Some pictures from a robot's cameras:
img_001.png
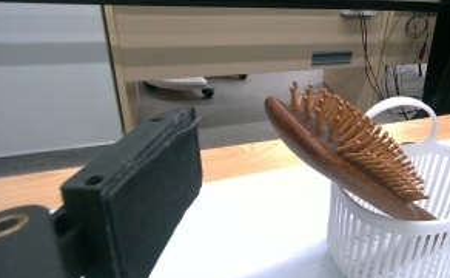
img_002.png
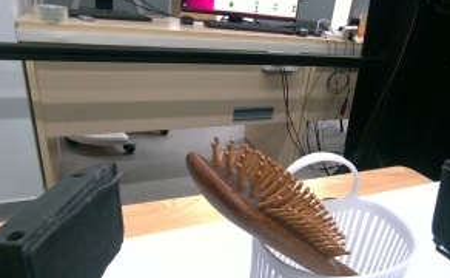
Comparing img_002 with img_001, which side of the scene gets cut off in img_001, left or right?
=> right
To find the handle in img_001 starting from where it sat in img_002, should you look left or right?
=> right
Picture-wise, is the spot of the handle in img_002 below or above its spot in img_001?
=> below
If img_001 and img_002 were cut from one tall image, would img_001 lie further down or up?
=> down
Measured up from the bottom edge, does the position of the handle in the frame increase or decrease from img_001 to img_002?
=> decrease
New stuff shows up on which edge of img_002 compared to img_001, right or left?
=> right
